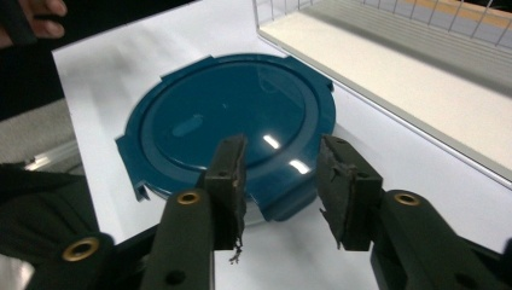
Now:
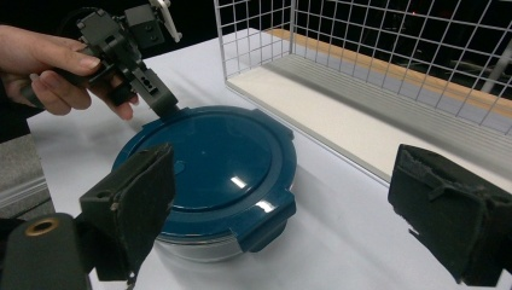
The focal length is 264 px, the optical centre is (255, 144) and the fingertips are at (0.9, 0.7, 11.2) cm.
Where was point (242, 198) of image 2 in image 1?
[267, 159]
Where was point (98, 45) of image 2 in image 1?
out of view
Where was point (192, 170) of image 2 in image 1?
[211, 126]
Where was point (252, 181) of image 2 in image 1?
[281, 140]
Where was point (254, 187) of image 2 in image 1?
[282, 147]
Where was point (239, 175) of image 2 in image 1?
[266, 133]
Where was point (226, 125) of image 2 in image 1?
[254, 75]
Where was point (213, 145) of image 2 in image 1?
[237, 98]
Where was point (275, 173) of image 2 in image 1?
[309, 131]
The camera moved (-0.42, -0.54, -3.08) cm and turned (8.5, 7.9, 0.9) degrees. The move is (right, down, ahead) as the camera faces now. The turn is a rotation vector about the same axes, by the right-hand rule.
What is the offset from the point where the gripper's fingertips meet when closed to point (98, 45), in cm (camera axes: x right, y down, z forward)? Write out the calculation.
Same point in image 1: out of view, so can't triangulate
Estimated depth ≈ 23.2 cm
Right of the camera ≈ -14.0 cm
Down from the camera ≈ -8.8 cm
From the fingertips = (right, down, depth) - fingertips = (-14.0, -8.8, 23.2) - (0.9, 0.7, 11.2) = (-14.9, -9.5, 12.0) cm
Between the fingers? no
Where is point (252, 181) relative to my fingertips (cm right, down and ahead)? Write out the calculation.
Same point in image 1: (281, 140)
Lens distortion: small
Corrected for the turn = (281, 140) rotated by (-8.5, -7.9, -0.9) degrees = (245, 179)
Parallax in x = 245 - 252 = -7 px, too small to triangulate
Estimated depth ≈ 18.8 cm
Right of the camera = (x - centre x) × depth / focal length = (252 - 255) × 18.8 / 264 = -0.2 cm
Down from the camera = (y - centre y) × depth / focal length = (181 - 144) × 18.8 / 264 = 2.6 cm
From the fingertips = (right, down, depth) - fingertips = (-0.2, 2.6, 18.8) - (0.9, 0.7, 11.2) = (-1.1, 1.9, 7.6) cm
Between the fingers? no
